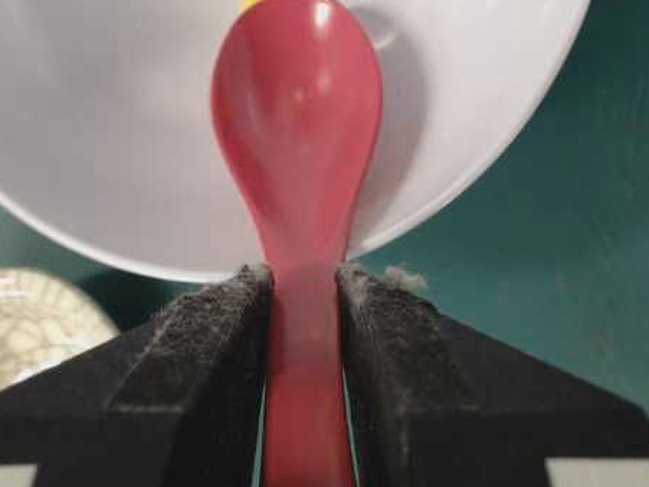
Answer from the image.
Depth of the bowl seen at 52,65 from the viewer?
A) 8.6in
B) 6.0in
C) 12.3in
A
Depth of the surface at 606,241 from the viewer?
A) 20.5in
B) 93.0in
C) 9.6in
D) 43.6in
C
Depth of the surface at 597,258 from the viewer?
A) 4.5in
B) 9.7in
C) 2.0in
B
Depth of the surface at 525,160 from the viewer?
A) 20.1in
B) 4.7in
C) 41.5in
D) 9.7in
D
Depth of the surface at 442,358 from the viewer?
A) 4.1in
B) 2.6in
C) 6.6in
A
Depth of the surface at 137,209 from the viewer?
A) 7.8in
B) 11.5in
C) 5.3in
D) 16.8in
A
